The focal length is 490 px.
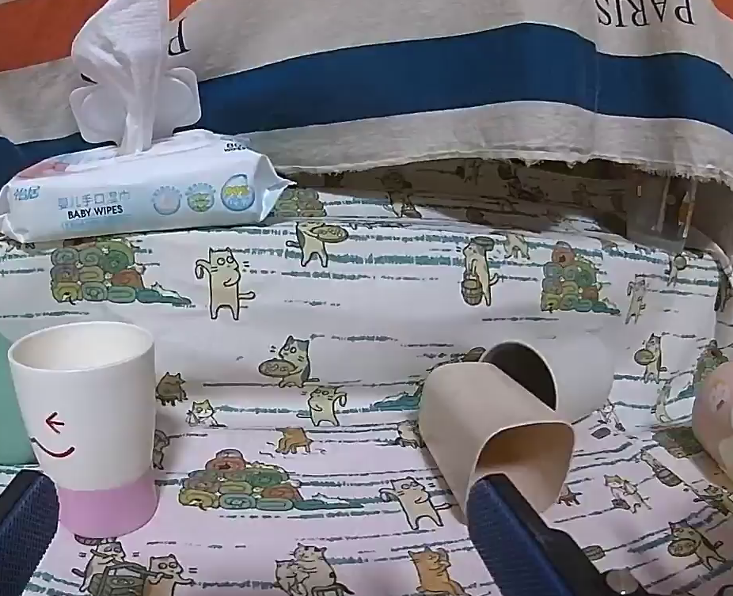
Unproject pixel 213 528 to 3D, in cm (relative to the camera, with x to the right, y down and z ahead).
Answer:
(-8.1, 12.8, 23.8)

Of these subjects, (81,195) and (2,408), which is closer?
(2,408)

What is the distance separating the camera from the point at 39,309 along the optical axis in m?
0.307

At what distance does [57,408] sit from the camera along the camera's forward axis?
18.4 centimetres

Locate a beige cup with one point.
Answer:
[499,431]

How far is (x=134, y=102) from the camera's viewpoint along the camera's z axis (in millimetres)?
308

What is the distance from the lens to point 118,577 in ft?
0.615

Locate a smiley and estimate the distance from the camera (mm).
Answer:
[86,431], 192 mm

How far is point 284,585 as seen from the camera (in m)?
0.204

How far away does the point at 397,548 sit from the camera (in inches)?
9.43

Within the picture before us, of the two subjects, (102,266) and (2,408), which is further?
(102,266)

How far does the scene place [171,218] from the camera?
0.317m

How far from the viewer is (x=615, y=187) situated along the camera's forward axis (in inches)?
23.06

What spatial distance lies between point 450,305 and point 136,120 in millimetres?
278

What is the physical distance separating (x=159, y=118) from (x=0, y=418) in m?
0.258

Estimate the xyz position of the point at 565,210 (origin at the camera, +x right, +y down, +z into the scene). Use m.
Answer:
(0.241, -0.105, 0.542)

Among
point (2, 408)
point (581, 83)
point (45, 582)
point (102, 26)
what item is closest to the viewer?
point (45, 582)

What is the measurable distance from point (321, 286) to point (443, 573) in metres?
0.212
